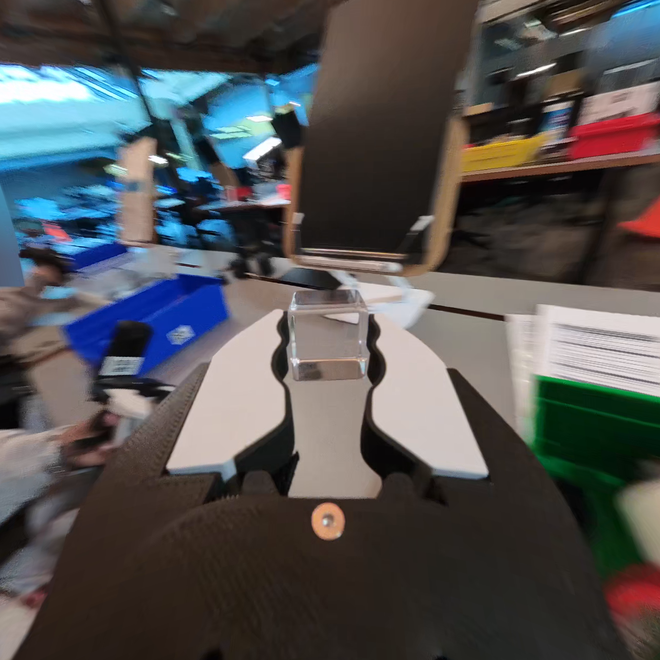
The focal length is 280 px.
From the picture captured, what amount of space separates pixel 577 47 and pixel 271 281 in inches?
222.11

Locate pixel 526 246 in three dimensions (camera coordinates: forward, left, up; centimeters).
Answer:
(239.2, -169.7, 72.3)

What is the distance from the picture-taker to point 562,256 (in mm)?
2105

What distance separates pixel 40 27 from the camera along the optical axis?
394.7cm

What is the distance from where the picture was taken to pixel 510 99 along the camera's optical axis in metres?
3.007

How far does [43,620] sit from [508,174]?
1.780m

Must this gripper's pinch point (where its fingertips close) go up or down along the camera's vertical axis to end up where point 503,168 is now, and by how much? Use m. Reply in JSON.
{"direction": "up", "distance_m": 0.816}

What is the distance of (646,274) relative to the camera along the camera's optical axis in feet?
5.652

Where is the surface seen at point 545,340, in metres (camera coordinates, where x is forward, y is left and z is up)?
(0.444, -0.346, -0.017)

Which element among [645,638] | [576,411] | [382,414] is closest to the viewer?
[382,414]

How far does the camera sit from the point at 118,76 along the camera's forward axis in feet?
15.432

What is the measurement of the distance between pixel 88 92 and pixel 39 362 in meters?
6.608

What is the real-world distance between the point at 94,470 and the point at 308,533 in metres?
0.528

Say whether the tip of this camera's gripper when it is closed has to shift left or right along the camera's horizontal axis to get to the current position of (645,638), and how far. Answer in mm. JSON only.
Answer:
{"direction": "right", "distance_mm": 194}

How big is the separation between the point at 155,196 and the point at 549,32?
5832mm

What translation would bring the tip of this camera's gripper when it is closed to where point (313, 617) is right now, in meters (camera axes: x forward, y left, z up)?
(-0.106, 0.002, -0.049)

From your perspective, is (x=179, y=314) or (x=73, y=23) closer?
(x=179, y=314)

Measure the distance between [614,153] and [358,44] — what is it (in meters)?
1.435

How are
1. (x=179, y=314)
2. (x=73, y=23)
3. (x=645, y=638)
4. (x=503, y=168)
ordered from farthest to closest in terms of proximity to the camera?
(x=73, y=23)
(x=503, y=168)
(x=179, y=314)
(x=645, y=638)

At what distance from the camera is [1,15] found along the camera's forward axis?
3592 mm

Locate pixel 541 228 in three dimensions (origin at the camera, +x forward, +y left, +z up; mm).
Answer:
(2619, -2005, 958)

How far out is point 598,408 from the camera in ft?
0.821

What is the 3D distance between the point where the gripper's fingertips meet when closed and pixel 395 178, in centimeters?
38.2

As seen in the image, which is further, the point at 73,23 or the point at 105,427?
the point at 73,23

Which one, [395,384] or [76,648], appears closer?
[76,648]

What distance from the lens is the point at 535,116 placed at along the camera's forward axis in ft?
5.452

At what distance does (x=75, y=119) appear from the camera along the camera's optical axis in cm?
469.8
